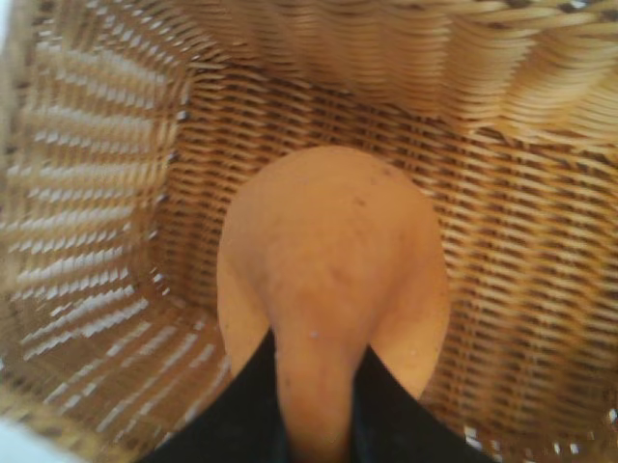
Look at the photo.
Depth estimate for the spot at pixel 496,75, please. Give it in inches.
6.9 inches

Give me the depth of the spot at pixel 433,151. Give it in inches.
8.8 inches

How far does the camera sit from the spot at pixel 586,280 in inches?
8.2 inches

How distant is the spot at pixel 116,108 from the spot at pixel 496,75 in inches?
6.4 inches

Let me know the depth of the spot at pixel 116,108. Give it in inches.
8.9 inches

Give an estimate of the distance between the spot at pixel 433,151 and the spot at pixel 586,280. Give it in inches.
3.3 inches

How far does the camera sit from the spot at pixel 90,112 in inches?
8.5 inches

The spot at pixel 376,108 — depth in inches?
9.0 inches

